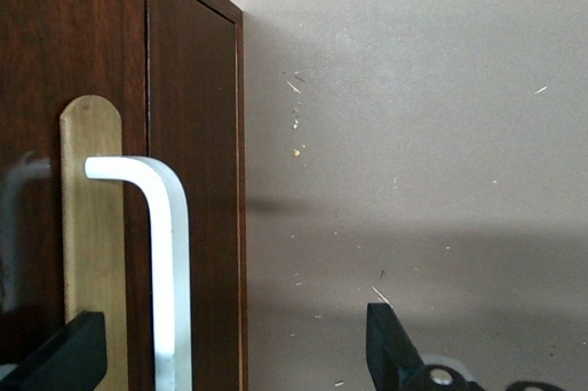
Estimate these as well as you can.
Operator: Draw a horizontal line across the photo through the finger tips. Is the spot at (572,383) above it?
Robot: no
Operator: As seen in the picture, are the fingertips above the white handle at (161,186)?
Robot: no
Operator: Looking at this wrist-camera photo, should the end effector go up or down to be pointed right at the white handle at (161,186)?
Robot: up
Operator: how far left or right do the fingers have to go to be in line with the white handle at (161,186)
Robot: 0.021 meters left
